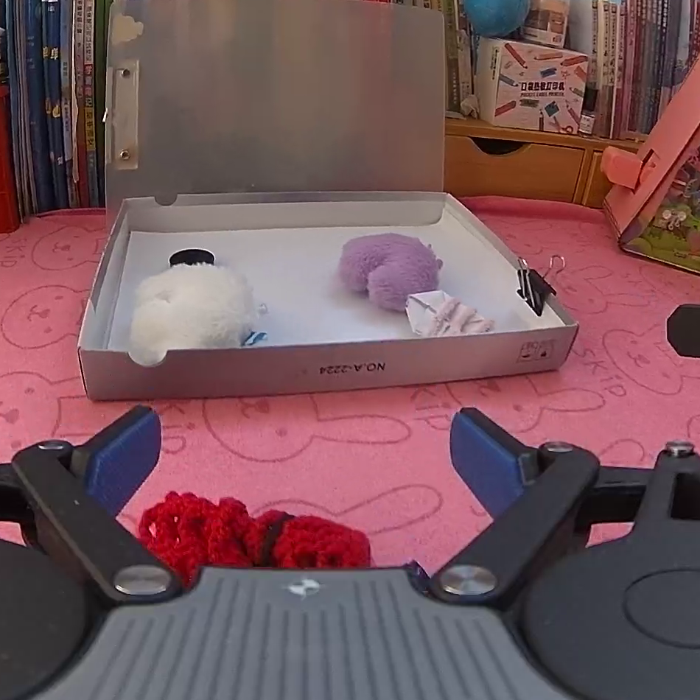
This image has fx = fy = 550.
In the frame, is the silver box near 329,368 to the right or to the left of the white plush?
Right.
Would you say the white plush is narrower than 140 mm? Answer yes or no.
Yes.
